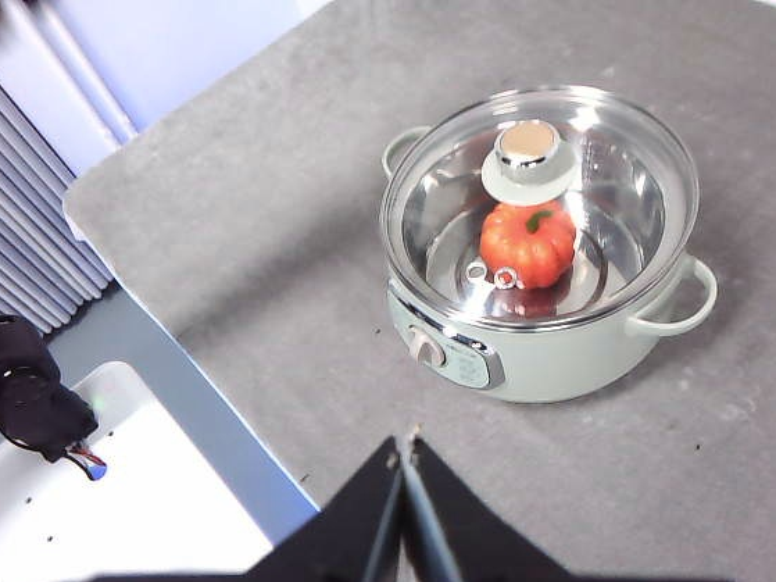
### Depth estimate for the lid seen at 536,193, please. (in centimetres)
45.2 cm.

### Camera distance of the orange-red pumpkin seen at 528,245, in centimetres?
50.9 cm.

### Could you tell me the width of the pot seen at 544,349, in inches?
8.9 in.

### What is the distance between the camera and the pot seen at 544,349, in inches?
17.6 in.

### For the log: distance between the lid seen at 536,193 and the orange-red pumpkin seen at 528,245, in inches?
2.5 in.

